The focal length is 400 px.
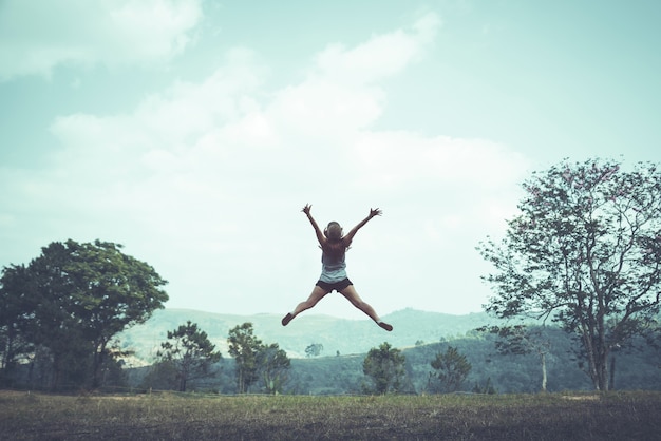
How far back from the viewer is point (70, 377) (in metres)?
45.5

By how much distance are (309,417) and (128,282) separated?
38.4 meters

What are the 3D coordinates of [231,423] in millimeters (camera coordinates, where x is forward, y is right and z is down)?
(11445, -2799, 5764)

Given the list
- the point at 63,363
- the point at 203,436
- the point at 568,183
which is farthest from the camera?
the point at 63,363

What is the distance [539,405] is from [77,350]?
4262 centimetres

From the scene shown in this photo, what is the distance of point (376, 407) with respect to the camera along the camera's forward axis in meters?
14.9

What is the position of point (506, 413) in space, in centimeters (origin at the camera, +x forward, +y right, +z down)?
(1191, 519, 569)

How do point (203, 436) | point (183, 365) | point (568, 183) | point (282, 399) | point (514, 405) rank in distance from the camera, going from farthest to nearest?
1. point (183, 365)
2. point (568, 183)
3. point (282, 399)
4. point (514, 405)
5. point (203, 436)

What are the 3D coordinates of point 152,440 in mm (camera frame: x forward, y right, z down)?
(8883, -3916, 4845)

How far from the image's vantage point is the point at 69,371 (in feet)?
145

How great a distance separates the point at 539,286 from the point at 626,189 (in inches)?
343

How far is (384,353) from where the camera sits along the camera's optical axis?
5456cm

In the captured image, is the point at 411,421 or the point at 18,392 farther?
the point at 18,392

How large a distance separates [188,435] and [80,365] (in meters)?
43.1

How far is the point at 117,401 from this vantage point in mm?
22594

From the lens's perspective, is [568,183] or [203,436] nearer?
[203,436]

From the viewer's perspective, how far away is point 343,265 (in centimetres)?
793

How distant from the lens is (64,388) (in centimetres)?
3975

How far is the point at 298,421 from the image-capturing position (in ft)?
37.4

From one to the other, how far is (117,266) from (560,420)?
4424 cm

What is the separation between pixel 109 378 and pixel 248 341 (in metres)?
18.0

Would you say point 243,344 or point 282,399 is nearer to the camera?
point 282,399

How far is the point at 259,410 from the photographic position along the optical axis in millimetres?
14812
